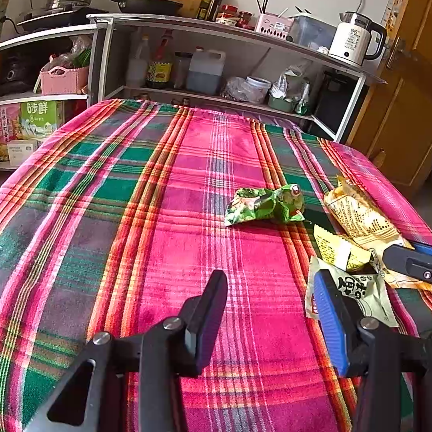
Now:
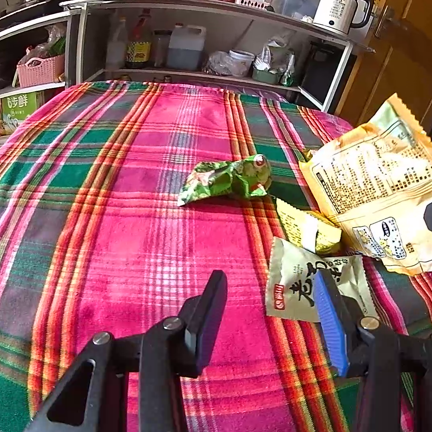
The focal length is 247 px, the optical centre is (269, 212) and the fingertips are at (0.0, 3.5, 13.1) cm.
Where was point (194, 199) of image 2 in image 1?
[240, 221]
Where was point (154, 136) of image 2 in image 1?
[192, 159]
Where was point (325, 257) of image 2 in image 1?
[353, 273]
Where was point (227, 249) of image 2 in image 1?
[270, 266]
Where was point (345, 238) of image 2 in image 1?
[369, 258]
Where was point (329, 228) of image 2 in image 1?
[361, 251]
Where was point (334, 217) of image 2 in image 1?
[358, 241]
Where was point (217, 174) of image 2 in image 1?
[263, 200]
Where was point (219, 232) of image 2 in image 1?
[263, 251]
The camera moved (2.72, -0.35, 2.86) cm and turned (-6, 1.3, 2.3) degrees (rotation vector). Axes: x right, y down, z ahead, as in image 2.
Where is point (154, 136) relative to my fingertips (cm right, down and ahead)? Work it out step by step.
Match in image 1: (192, 159)
Lens distortion: too large to triangulate
Estimated depth ≈ 24.6 cm
Right of the camera ≈ -12.9 cm
Down from the camera ≈ -8.6 cm
From the fingertips = (right, down, depth) - fingertips = (-12.9, -8.6, 24.6) - (0.0, 3.5, 13.1) = (-12.9, -12.1, 11.5) cm
If I closed now, would that point be between the fingertips? no
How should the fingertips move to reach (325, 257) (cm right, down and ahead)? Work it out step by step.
Match in image 1: (353, 273)
Lens distortion: too large to triangulate
Estimated depth ≈ 17.3 cm
Right of the camera ≈ 4.1 cm
Down from the camera ≈ 3.2 cm
From the fingertips = (right, down, depth) - fingertips = (4.1, 3.2, 17.3) - (0.0, 3.5, 13.1) = (4.1, -0.3, 4.2) cm
If I closed now, would that point be between the fingertips? no
